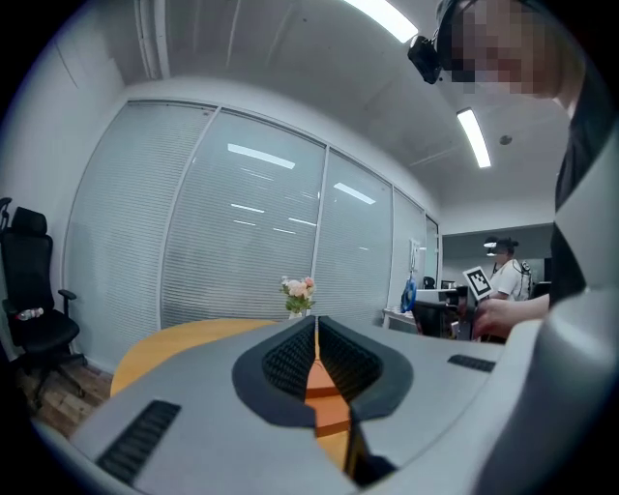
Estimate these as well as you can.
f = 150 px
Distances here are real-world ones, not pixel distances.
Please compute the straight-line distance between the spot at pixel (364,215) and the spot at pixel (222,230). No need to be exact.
133 cm.
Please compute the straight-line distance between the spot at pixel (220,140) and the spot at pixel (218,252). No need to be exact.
88 cm.
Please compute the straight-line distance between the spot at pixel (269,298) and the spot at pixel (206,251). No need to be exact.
54 cm.
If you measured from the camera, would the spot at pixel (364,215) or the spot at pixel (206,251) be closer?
The spot at pixel (206,251).
